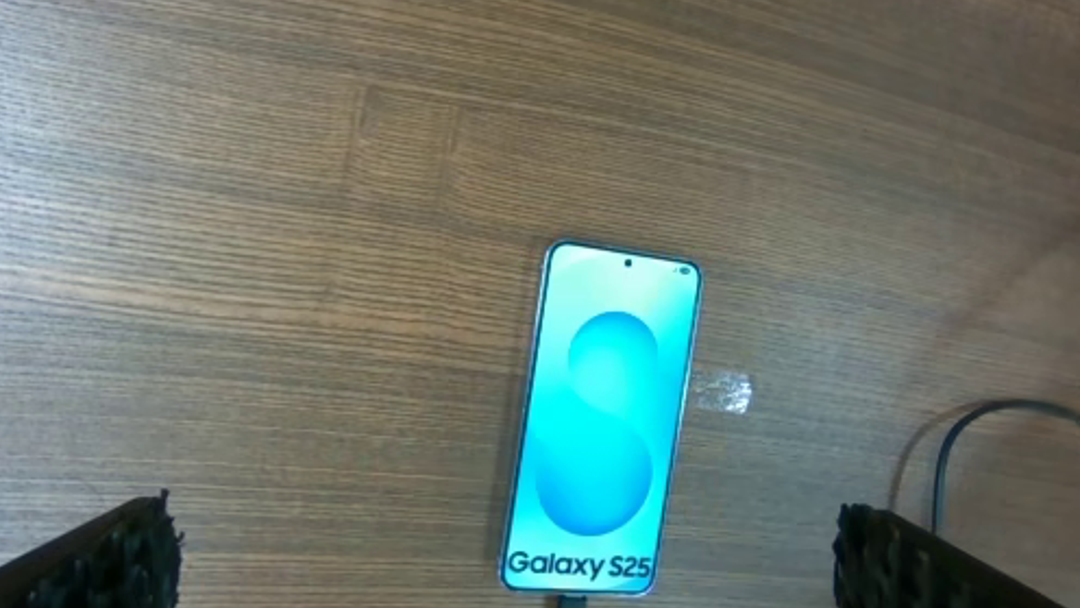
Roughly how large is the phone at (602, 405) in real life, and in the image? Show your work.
Real size ≈ 14.4 cm
Edges: (575, 592), (626, 251)
Size in pixels = √((626 - 575)² + (592 - 251)²) = 345 px
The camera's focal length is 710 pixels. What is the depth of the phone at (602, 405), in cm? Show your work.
Depth = focal length · real size / size in pixels = 710 · 14.4 / 345 = 29.6 cm
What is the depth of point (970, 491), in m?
0.360
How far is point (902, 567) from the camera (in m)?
0.084
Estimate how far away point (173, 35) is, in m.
0.253
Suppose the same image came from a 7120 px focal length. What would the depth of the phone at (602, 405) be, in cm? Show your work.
Depth = focal length · real size / size in pixels = 7120 · 14.4 / 345 = 297.2 cm
